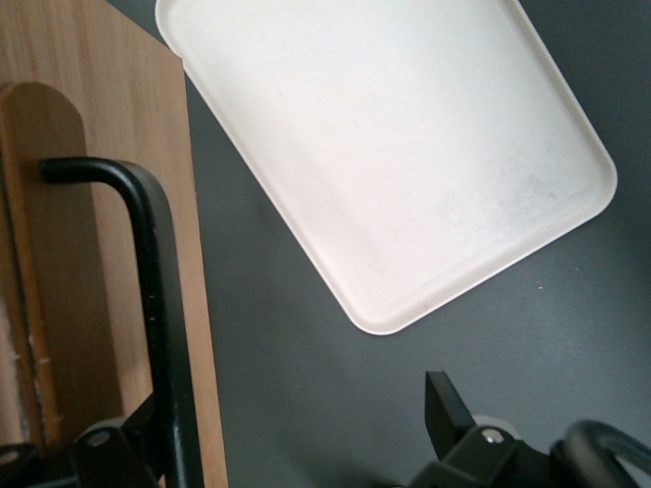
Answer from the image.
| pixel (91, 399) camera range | 0.13 m |
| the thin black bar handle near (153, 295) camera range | 0.11 m |
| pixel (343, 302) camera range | 0.39 m |
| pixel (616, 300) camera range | 0.36 m |
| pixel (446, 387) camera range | 0.12 m |
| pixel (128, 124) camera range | 0.17 m |
